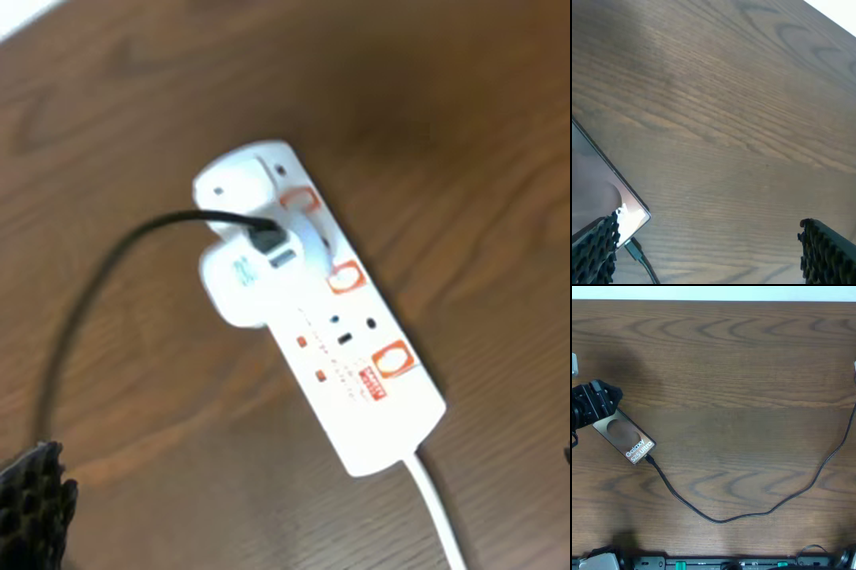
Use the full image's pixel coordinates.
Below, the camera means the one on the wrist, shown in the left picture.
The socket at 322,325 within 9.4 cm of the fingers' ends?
no

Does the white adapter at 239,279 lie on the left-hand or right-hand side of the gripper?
left

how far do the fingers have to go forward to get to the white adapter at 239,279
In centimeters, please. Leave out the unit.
17.7

